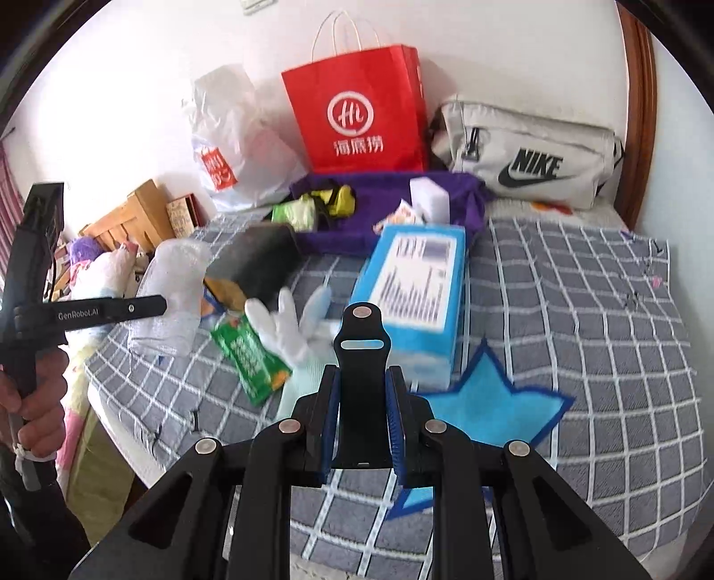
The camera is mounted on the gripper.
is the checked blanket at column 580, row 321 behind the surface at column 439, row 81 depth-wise No.
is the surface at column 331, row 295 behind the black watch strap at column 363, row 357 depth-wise Yes.
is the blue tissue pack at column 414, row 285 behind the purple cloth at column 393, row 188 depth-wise No.
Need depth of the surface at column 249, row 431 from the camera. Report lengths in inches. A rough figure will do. 9 inches.
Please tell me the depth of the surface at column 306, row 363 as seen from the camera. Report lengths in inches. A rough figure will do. 9 inches.
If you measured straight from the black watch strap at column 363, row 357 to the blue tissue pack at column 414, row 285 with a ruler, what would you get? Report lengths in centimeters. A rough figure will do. 13 centimeters.
